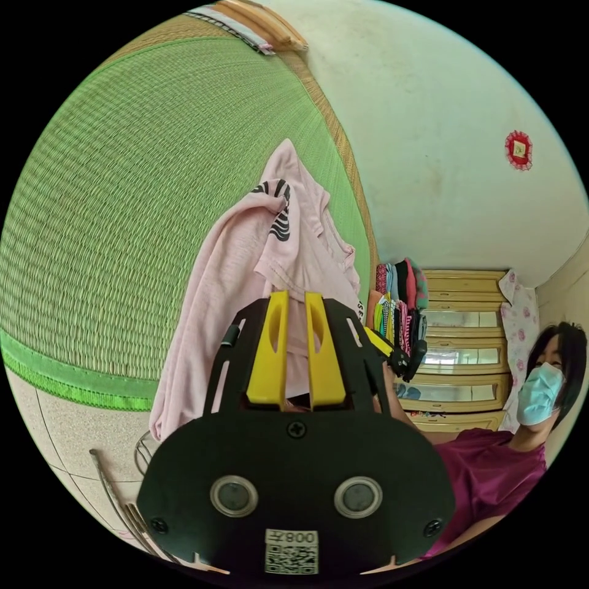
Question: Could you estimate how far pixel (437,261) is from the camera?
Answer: 1897mm

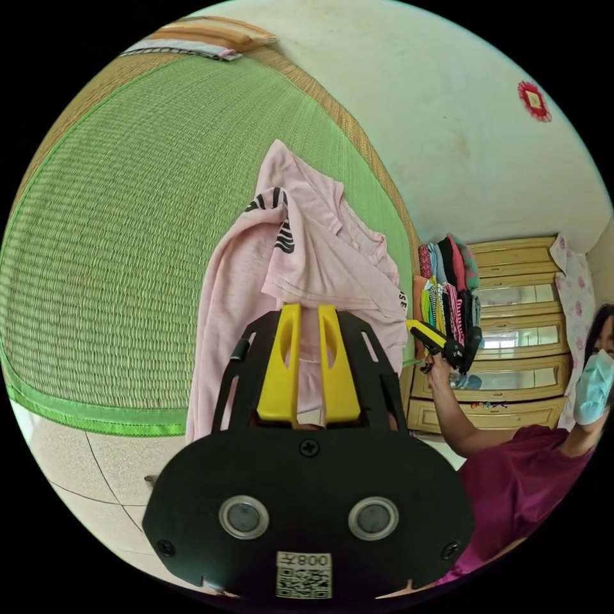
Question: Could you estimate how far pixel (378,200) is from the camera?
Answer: 755mm

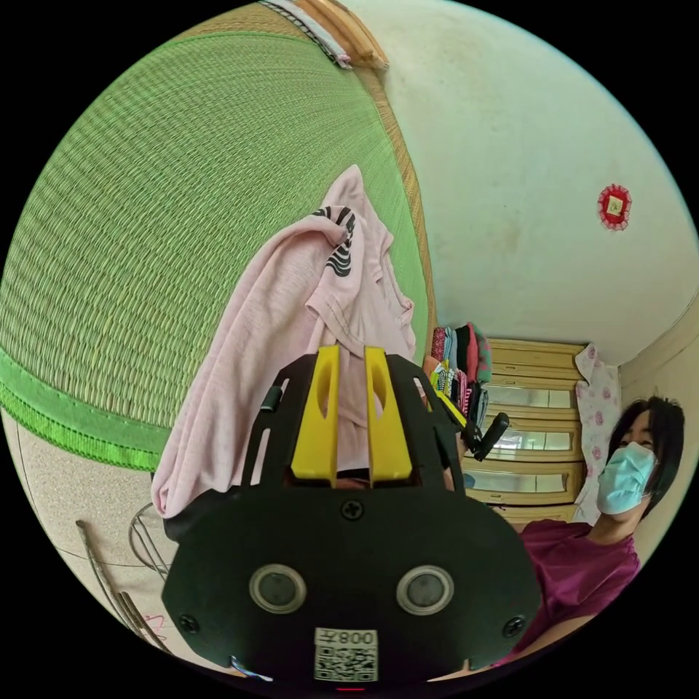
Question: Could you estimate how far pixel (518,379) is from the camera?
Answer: 1938mm

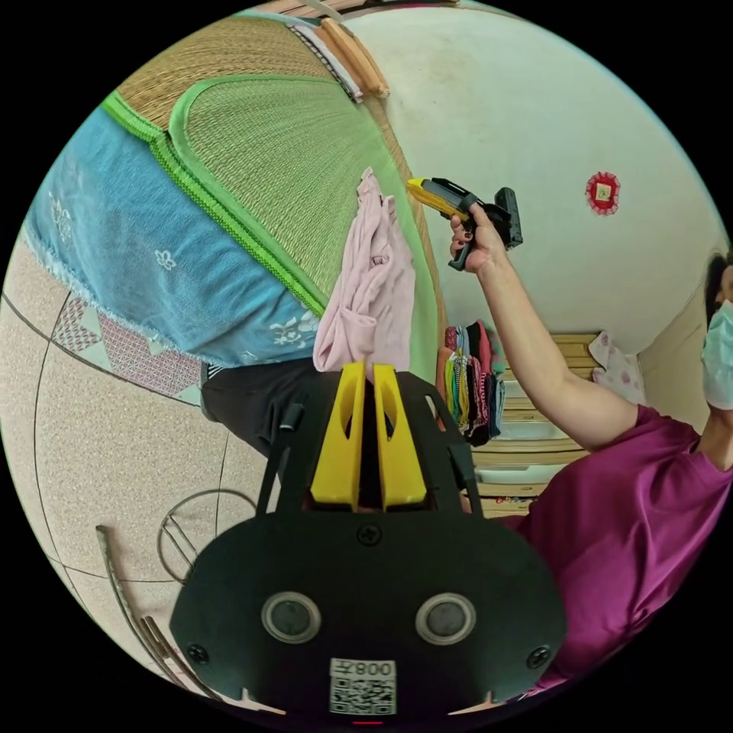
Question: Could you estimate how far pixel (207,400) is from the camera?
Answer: 587mm

